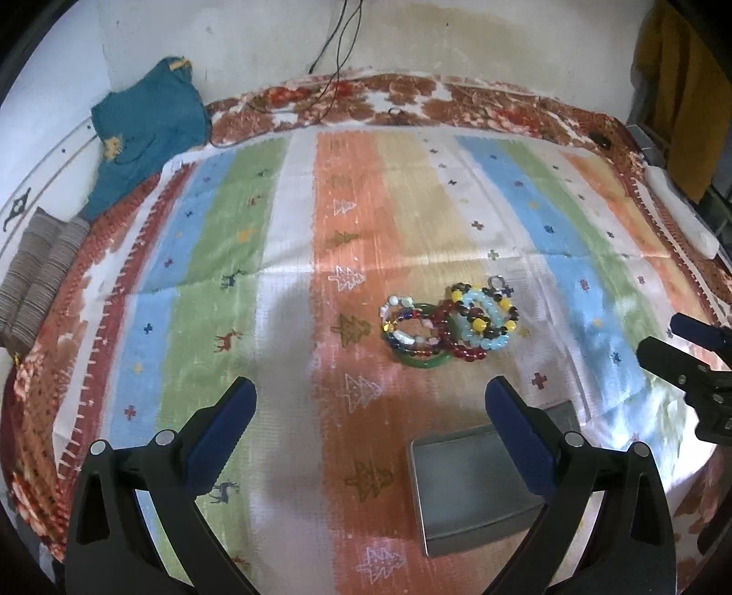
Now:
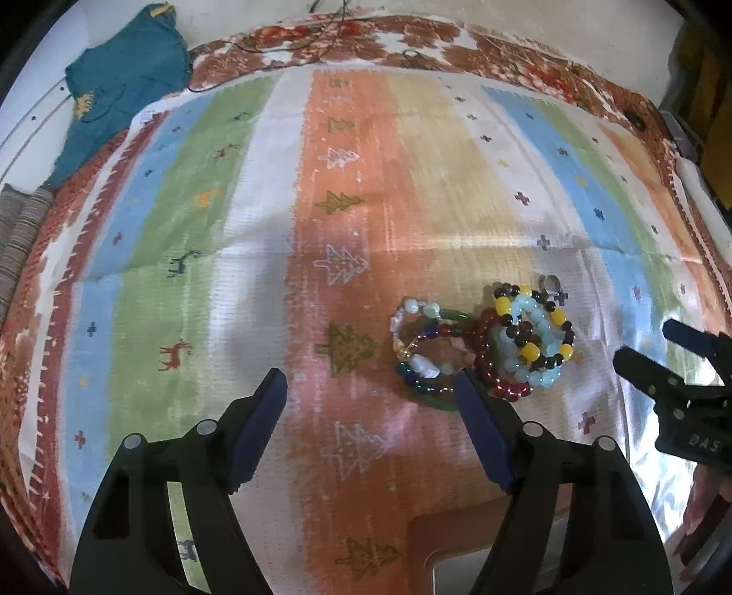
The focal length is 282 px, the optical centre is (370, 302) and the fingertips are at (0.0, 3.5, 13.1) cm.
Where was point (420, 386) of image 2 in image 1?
[401, 348]
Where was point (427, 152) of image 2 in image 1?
[405, 199]
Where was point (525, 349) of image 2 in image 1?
[475, 323]
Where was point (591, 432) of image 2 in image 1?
[545, 387]
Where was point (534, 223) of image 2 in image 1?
[487, 242]
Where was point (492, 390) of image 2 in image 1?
[451, 351]
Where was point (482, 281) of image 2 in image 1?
[444, 283]
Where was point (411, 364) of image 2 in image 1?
[394, 335]
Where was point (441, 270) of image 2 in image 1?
[414, 278]
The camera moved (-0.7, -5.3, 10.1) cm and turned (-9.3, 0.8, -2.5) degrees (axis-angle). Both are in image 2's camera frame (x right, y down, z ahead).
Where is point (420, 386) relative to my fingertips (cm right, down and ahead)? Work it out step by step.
Same point in image 1: (401, 348)
Lens distortion: small
Without the rotation = (401, 348) rotated by (9.3, -0.8, 2.5) degrees = (396, 303)
Shift in y = 303 - 386 = -83 px
Pixels from centre = 303 - 302 = 1 px
Depth = (focal length * move down - pixels from centre * move ahead) / shift = (282 * (-5.3) - 1 * 10.1) / (-83) = (-1494.6 - 10.1) / (-83) = -1504.7 / (-83) = 18.1 cm
Right of the camera: about 3.3 cm
Down from the camera: about 5.7 cm
Offset = (right, down, depth) - fingertips = (3.3, 5.7, 18.1) - (0.0, 3.5, 13.1) = (3.3, 2.2, 5.0) cm
Is that point where the fingertips would close? no
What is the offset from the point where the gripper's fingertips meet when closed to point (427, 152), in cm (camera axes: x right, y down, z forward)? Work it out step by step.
Same point in image 1: (405, 199)
Lens distortion: too large to triangulate
Depth: about 28.0 cm
Right of the camera: about 6.4 cm
Down from the camera: about -16.8 cm
Offset = (right, down, depth) - fingertips = (6.4, -16.8, 28.0) - (0.0, 3.5, 13.1) = (6.4, -20.3, 14.9) cm
Is that point where the fingertips would close? no
